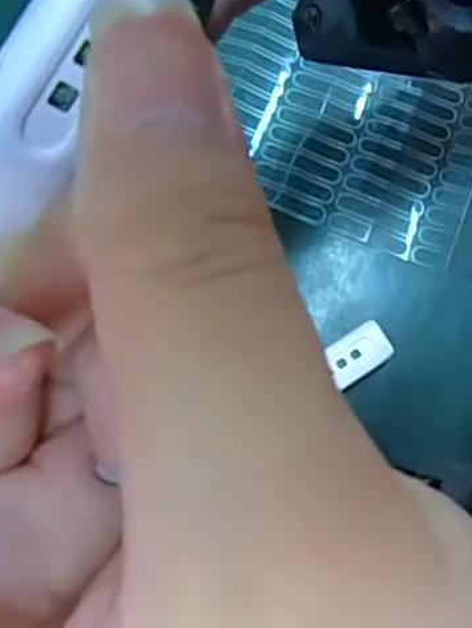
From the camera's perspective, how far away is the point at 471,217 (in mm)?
291

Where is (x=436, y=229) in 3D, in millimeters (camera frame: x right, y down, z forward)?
(81, -35, 291)

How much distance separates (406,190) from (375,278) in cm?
3.9

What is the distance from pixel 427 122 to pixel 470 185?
3.2 centimetres

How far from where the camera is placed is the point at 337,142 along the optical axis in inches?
11.72

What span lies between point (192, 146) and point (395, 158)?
0.25 metres

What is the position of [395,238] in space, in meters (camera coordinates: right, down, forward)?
(0.065, -0.031, 0.292)

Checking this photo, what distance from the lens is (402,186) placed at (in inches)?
11.62

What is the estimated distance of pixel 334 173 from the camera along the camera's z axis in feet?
0.97

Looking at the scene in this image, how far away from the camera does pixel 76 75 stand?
0.09 metres

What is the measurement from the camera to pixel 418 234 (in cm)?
29.1

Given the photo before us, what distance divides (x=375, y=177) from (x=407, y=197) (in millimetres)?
15

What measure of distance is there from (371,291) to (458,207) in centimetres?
5.0

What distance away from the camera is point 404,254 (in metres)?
0.29

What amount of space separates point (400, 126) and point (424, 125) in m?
0.01

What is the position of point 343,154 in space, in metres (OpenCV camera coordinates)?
(0.045, -0.066, 0.297)

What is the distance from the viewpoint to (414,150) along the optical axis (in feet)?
0.97

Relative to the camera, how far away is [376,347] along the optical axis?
27.3 cm
